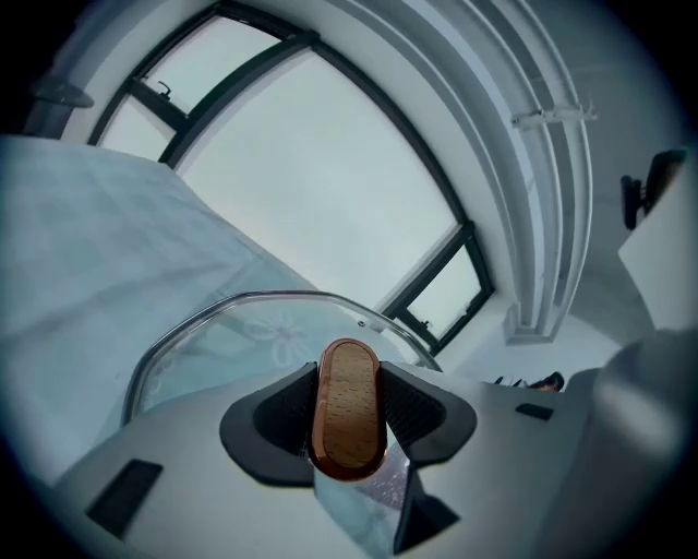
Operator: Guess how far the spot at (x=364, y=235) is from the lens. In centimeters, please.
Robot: 97.9 cm
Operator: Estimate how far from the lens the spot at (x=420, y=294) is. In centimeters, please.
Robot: 123.6 cm
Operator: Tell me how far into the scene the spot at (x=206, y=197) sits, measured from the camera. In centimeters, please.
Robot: 67.5 cm
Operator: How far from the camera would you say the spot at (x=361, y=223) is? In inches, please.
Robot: 37.2 in
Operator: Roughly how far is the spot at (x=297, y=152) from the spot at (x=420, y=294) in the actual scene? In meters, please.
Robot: 1.256 m
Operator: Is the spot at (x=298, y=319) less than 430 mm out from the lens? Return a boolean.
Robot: True
